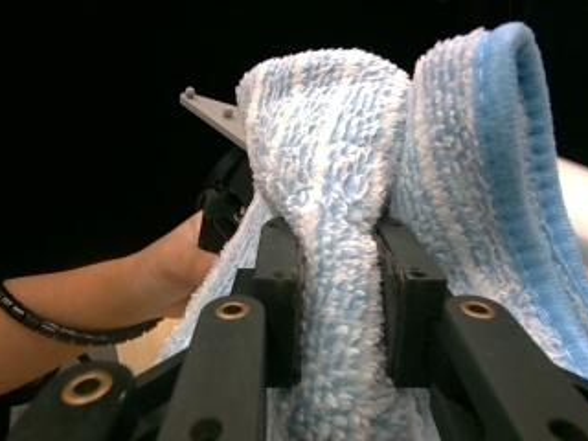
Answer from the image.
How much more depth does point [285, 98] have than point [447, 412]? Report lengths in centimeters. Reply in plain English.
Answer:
6.7 cm more distance.
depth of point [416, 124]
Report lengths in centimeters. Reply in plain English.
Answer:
Looks like 11.4 cm.
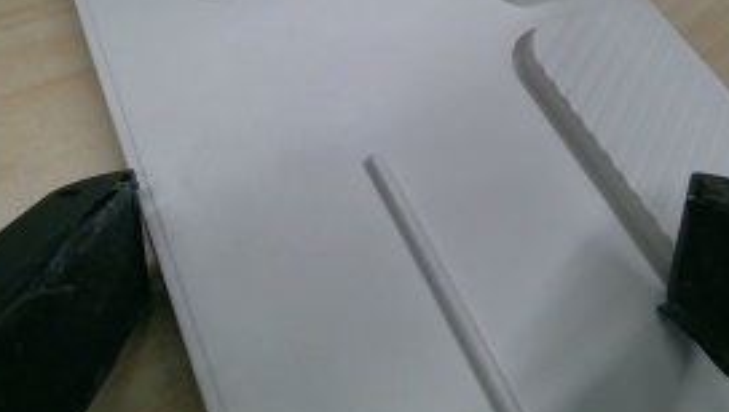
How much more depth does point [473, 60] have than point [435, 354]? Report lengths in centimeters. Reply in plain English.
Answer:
2.6 cm more distance.
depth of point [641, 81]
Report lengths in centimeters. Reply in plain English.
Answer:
Looks like 10.5 cm.
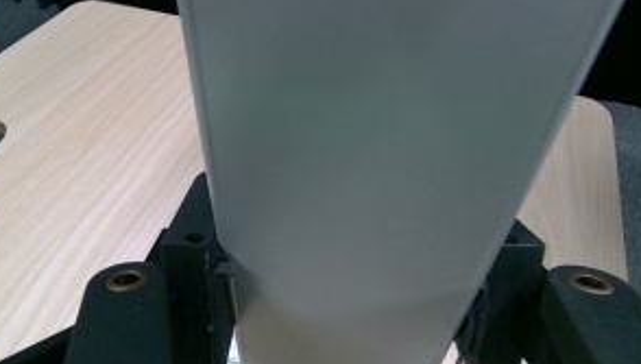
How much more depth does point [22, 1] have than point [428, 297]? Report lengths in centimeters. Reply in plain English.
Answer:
170.2 cm more distance.
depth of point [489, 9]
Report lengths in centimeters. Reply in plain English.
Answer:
Looks like 5.0 cm.
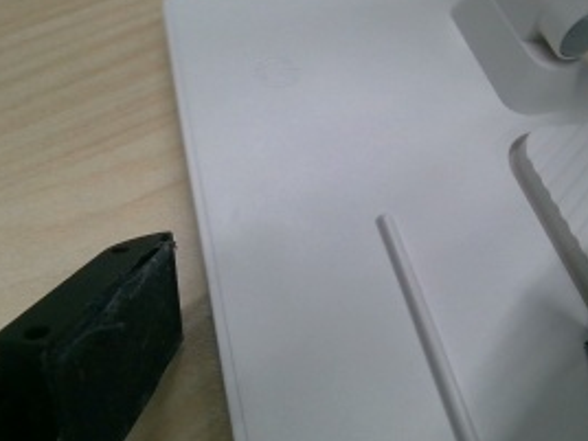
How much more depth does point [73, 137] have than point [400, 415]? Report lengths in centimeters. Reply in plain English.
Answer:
4.2 cm more distance.
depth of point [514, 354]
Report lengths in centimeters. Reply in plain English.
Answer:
Looks like 9.0 cm.
